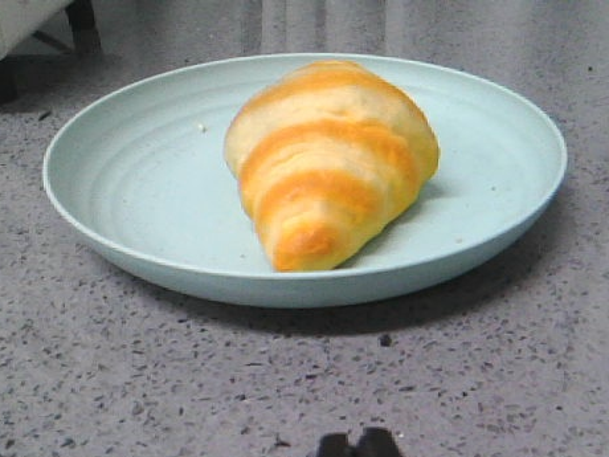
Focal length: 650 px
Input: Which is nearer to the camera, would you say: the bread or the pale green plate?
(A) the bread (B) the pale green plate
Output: A
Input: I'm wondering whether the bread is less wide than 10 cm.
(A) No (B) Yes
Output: B
